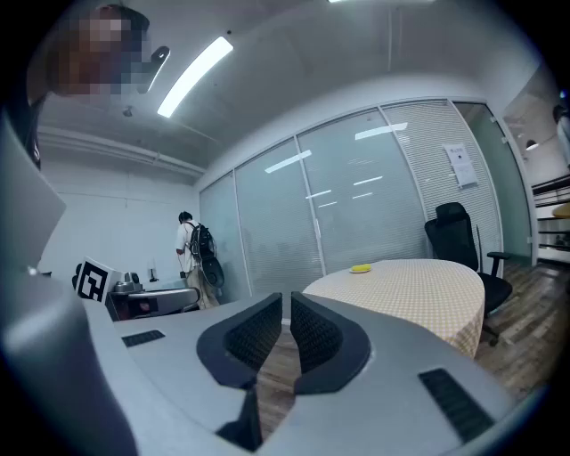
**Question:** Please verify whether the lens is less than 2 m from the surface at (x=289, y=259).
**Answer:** Yep.

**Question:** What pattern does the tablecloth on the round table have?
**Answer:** The tablecloth has a light checked pattern.

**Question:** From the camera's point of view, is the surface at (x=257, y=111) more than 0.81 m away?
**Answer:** Yep.

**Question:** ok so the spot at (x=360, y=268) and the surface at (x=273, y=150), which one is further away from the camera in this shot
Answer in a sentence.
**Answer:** The farther one is the surface at (x=273, y=150).

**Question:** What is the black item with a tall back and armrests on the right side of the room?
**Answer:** It is an office chair.

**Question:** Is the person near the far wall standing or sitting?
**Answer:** Standing upright

